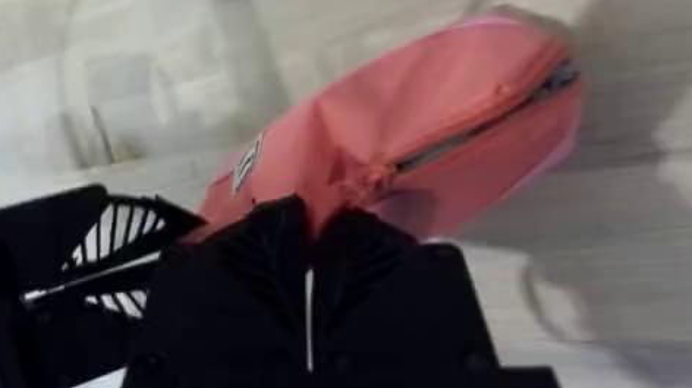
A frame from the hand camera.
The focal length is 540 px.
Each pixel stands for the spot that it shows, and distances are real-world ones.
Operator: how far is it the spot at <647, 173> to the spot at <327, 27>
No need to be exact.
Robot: roughly 18 cm
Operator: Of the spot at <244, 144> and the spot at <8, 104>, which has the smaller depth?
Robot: the spot at <244, 144>
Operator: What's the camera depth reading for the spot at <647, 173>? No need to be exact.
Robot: roughly 27 cm
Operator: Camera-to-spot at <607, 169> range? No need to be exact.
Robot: roughly 27 cm
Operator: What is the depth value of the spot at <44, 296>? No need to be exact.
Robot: roughly 24 cm
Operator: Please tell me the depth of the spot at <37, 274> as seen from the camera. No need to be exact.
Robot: roughly 23 cm
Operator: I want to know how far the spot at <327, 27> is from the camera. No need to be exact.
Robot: roughly 30 cm
